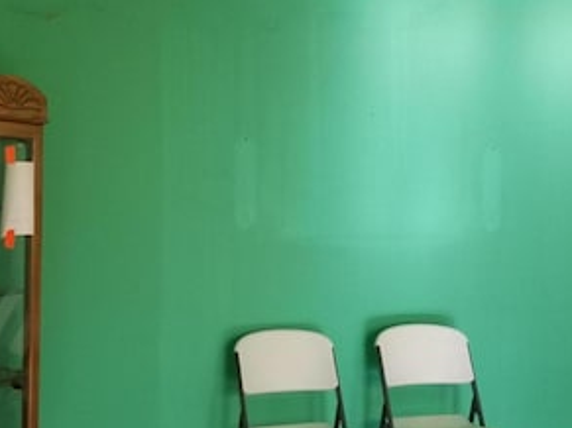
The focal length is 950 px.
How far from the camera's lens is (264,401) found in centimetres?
421

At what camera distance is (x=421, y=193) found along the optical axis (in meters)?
4.43

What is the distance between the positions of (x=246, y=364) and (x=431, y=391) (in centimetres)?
97

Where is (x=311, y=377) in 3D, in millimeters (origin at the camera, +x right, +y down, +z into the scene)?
(113, 718, 4119)

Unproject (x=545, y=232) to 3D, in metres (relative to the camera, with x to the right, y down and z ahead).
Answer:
(1.28, 0.09, 4.63)

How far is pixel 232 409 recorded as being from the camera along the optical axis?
13.7 ft

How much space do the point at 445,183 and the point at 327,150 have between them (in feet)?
2.02

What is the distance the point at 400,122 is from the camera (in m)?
4.39

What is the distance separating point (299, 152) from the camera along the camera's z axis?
13.9ft

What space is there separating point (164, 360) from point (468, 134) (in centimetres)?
177

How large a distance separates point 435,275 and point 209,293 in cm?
110

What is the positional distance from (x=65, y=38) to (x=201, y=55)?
22.2 inches

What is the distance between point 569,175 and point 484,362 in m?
1.02

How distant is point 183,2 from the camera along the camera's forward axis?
4.07 meters

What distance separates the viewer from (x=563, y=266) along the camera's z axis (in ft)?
15.3

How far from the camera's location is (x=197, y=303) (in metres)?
4.12

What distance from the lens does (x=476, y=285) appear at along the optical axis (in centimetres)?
454

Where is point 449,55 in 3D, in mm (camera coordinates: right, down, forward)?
(772, -747, 4453)
